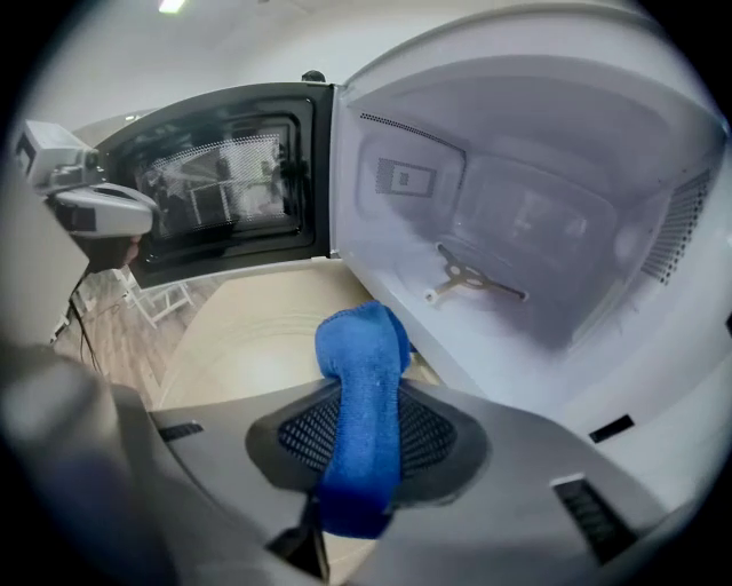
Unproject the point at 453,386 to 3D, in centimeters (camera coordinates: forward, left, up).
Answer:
(12.1, -6.7, -7.3)

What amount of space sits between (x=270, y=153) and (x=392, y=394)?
0.921 feet

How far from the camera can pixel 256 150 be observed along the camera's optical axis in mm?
153

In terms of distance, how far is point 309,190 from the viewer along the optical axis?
201mm

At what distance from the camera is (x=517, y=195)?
0.720 feet

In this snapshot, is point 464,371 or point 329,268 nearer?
point 464,371

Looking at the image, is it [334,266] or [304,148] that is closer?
[304,148]

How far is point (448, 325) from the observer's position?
14.7 centimetres

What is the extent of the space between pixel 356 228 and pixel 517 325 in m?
0.25

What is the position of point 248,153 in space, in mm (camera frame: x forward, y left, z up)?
(152, 150, 175)

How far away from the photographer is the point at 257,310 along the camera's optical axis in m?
0.19

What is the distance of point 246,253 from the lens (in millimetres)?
216

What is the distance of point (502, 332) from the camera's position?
5.79 inches

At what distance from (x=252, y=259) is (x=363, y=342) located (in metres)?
0.23

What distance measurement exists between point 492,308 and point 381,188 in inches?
9.37

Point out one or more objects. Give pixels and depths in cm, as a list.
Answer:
- bare drive coupler (474, 279): 21.1 cm

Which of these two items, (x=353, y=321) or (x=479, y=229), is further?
(x=479, y=229)

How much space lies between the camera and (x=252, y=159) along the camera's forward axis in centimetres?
15.8
